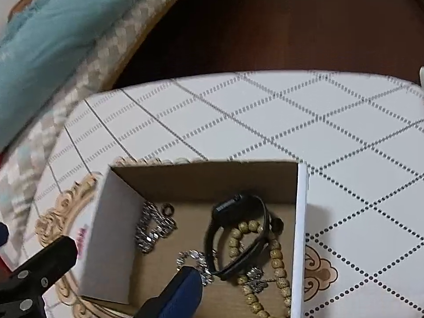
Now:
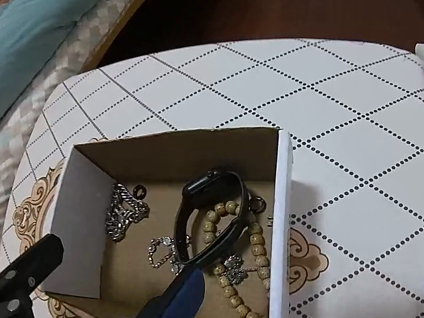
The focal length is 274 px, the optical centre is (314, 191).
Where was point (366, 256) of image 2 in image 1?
[370, 269]
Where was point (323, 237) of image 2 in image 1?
[333, 252]
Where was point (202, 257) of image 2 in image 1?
[229, 270]
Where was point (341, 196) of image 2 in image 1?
[349, 217]
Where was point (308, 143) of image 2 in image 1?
[320, 170]
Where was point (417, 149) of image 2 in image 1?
[416, 176]
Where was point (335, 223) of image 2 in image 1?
[344, 241]
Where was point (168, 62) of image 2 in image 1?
[190, 89]
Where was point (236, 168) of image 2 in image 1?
[259, 193]
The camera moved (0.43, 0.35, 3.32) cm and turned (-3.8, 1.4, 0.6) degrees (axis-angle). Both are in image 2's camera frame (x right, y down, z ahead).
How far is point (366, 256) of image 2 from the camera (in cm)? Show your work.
Match in image 1: (370, 269)
Lens distortion: small
With the camera's turn undone = (370, 269) rotated by (3.8, -1.4, -0.6) degrees = (363, 249)
Disparity in y = 249 − 256 = -7 px, too small to triangulate
Depth ≈ 19.8 cm
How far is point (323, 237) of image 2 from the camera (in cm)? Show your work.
Match in image 1: (333, 252)
Lens distortion: small
With the camera's turn undone = (333, 252) rotated by (3.8, -1.4, -0.6) degrees = (327, 233)
Disparity in x = 327 − 323 = 4 px, too small to triangulate
Depth ≈ 20.3 cm
